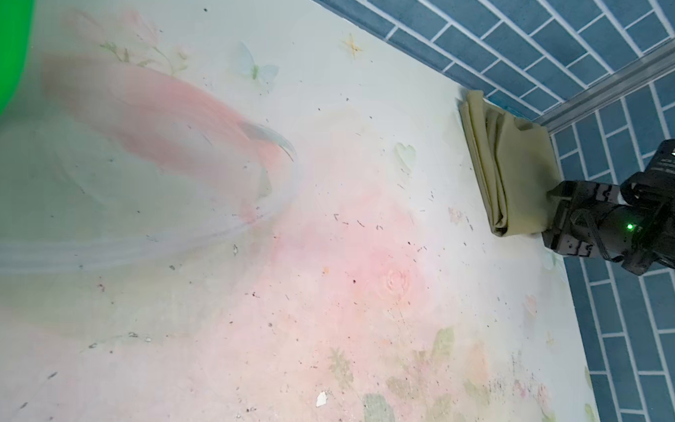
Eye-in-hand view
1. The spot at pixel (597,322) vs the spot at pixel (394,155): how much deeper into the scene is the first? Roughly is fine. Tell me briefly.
Around 18 centimeters, I think.
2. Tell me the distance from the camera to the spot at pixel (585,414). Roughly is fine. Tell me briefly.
That's 49 centimeters.
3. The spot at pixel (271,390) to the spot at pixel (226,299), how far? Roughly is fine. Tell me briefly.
Roughly 7 centimeters in a straight line.
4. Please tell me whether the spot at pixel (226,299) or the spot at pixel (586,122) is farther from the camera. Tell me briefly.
The spot at pixel (586,122), it's more distant.
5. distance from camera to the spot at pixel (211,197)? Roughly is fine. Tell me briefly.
Looks like 27 centimeters.
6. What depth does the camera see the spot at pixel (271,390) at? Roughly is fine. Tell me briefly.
Maybe 24 centimeters.
